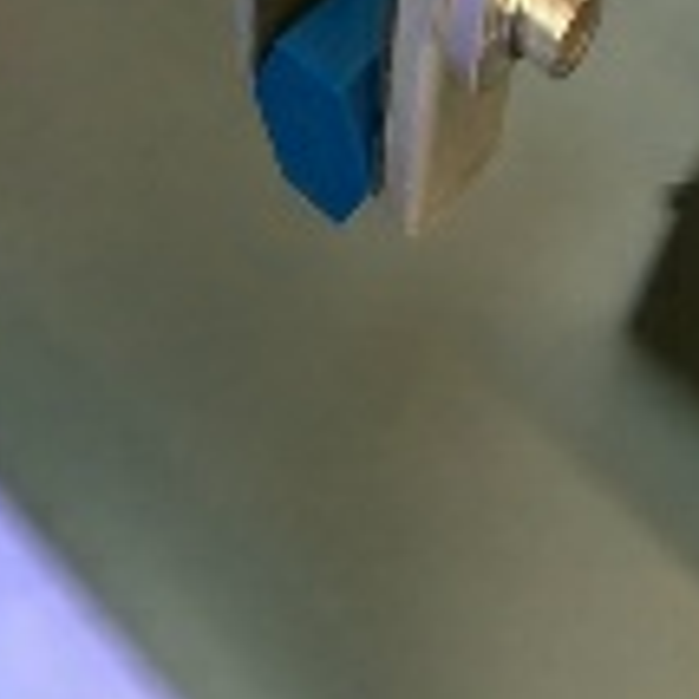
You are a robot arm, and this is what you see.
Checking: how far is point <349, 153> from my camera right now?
Looks like 15.2 centimetres.
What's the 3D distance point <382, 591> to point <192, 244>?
~7.5 centimetres
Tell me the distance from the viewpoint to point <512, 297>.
It's 23.6 centimetres away.
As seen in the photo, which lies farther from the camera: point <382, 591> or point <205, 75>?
point <205, 75>
